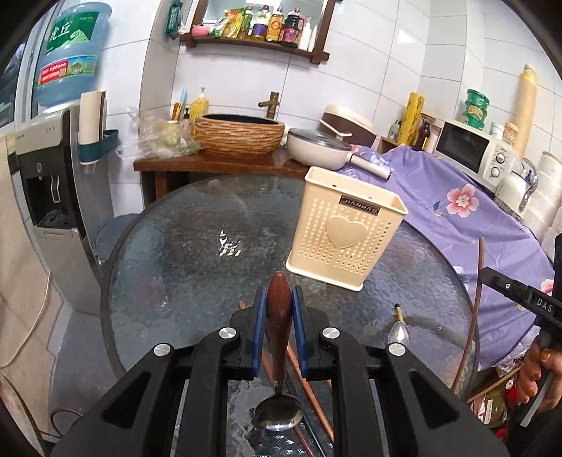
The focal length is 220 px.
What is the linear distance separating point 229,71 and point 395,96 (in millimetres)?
1031

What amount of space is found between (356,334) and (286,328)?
20.8 cm

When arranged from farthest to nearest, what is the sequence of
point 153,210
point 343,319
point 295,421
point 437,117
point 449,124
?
point 437,117 > point 449,124 > point 153,210 > point 343,319 > point 295,421

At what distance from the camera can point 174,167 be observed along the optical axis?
0.687 metres

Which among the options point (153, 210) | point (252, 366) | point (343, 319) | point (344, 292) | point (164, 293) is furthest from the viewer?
point (153, 210)

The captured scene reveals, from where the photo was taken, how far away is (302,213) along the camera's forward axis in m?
0.288

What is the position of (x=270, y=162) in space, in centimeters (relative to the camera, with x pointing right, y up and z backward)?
(-4.1, 28.7, -80.4)

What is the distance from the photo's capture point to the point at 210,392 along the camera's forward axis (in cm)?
4.8

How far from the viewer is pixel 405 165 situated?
0.967 m

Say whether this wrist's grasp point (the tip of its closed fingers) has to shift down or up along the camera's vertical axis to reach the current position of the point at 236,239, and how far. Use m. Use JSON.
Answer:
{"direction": "up", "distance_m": 0.029}

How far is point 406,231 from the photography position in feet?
1.873

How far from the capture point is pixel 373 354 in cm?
6.7

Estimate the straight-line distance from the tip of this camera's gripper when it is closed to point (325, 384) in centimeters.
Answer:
16.1

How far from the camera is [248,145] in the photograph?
739mm

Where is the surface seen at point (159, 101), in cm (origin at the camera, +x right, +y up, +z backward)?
(-55.6, 61.9, -72.7)

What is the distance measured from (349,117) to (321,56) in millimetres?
391

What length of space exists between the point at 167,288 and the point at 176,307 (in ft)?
0.121

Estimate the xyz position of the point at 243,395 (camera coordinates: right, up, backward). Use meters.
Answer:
(-0.039, -0.166, -0.179)

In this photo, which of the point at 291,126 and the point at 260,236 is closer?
the point at 260,236

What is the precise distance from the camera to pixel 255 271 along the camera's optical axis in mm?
336

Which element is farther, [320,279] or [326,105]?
[326,105]

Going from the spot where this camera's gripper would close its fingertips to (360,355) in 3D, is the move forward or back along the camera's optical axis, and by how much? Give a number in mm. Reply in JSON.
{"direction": "back", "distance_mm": 66}

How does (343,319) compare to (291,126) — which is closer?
(343,319)

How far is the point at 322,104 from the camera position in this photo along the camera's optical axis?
104.7 centimetres

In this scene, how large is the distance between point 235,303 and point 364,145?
1.034 meters

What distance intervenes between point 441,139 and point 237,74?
1.141 meters

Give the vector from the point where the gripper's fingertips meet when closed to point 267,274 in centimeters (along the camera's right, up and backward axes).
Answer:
(-2.0, -2.5, -20.5)
